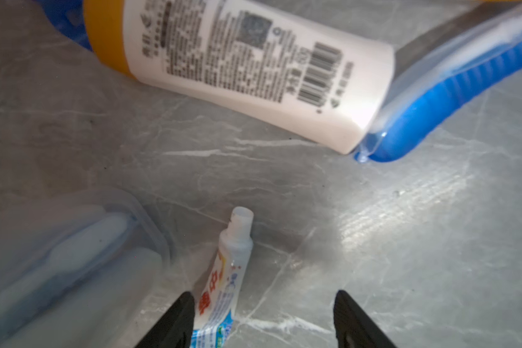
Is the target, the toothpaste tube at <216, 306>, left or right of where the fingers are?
Left.
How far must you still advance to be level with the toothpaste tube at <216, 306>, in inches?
About 0.3 in.
